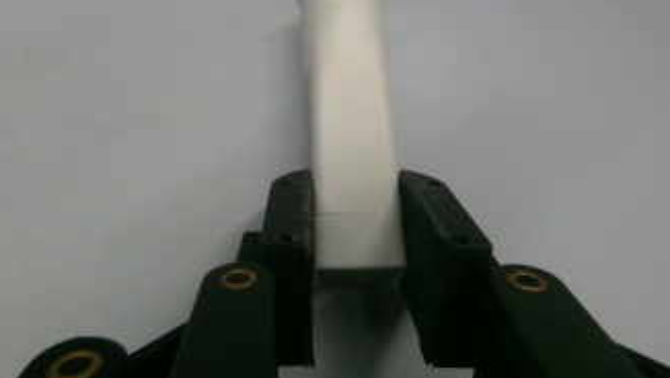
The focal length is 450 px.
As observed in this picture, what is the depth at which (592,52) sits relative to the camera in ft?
0.482

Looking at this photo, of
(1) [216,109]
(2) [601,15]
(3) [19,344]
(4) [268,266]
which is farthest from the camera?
(2) [601,15]

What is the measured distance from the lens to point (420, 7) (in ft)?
0.508

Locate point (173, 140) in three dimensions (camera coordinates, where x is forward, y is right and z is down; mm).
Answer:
(129, -48, -14)

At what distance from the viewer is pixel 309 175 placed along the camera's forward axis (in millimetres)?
96

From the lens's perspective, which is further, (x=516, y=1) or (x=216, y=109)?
(x=516, y=1)

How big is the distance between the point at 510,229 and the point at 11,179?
13.9 centimetres

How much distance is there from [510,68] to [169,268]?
0.388ft

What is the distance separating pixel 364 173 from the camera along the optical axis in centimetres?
9.3

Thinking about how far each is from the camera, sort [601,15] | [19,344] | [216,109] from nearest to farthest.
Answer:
[19,344] < [216,109] < [601,15]

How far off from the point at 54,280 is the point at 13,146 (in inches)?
1.81

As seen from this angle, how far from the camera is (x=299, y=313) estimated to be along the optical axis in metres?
0.076

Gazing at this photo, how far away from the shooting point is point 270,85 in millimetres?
138

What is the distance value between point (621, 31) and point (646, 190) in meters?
0.060

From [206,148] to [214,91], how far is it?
2.1 cm

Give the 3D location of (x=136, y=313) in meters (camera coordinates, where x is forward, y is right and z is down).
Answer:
(0.108, -0.049, 0.031)

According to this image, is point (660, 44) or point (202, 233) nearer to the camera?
point (202, 233)

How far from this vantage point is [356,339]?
106 mm

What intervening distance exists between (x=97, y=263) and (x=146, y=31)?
81mm

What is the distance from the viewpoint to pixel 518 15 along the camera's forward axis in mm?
154

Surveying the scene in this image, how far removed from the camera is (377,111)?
9.8cm

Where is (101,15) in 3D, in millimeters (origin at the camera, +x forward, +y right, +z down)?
(150, -82, -61)

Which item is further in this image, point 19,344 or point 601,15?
point 601,15
